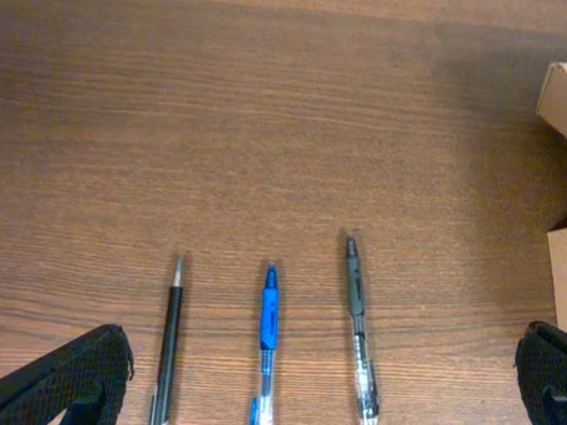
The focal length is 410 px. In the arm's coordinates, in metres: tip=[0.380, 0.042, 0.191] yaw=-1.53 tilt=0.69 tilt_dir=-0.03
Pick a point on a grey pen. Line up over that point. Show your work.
Grey pen: pixel (368, 399)
Going straight down, the gripper lands at: (310, 314)
Gap right in the picture ≈ 0.041 m
Gap up in the picture ≈ -0.056 m
Picture right, in the arm's axes = (cos(yaw), sin(yaw)) = (cos(-1.53), sin(-1.53)) = (0.041, -0.999)
Picture up, in the arm's axes = (-sin(yaw), cos(yaw)) = (0.999, 0.041)
Move = gap right · picture right + gap up · picture up = 0.041 · (0.041, -0.999) + (-0.056) · (0.999, 0.041) = (-0.054, -0.043) m
Goal = tip + move = (0.380, 0.042) + (-0.054, -0.043) = (0.326, -0.001) m
Length of the move = √((-0.054)² + (-0.043)²) = 0.069 m
Already lined up (within 0.02 m)? 0.069 ≥ 0.02, so no
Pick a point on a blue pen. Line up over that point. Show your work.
Blue pen: pixel (269, 319)
Going straight down, the gripper lands at: (310, 314)
Gap right in the picture ≈ -0.028 m
Gap up in the picture ≈ -0.003 m
Picture right, in the arm's axes = (cos(yaw), sin(yaw)) = (cos(-1.53), sin(-1.53)) = (0.041, -0.999)
Picture up, in the arm's axes = (-sin(yaw), cos(yaw)) = (0.999, 0.041)
Move = gap right · picture right + gap up · picture up = -0.028 · (0.041, -0.999) + (-0.003) · (0.999, 0.041) = (-0.004, 0.028) m
Goal = tip + move = (0.380, 0.042) + (-0.004, 0.028) = (0.376, 0.070) m
Length of the move = √((-0.004)² + 0.028²) = 0.028 m
Already lined up (within 0.02 m)? 0.028 ≥ 0.02, so no
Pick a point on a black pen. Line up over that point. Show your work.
Black pen: pixel (161, 402)
Going straight down, the gripper lands at: (310, 314)
Gap right in the picture ≈ -0.097 m
Gap up in the picture ≈ -0.057 m
Picture right, in the arm's axes = (cos(yaw), sin(yaw)) = (cos(-1.53), sin(-1.53)) = (0.041, -0.999)
Picture up, in the arm's axes = (-sin(yaw), cos(yaw)) = (0.999, 0.041)
Move = gap right · picture right + gap up · picture up = -0.097 · (0.041, -0.999) + (-0.057) · (0.999, 0.041) = (-0.061, 0.095) m
Goal = tip + move = (0.380, 0.042) + (-0.061, 0.095) = (0.319, 0.137) m
Length of the move = √((-0.061)² + 0.095²) = 0.113 m
Already lined up (within 0.02 m)? 0.113 ≥ 0.02, so no
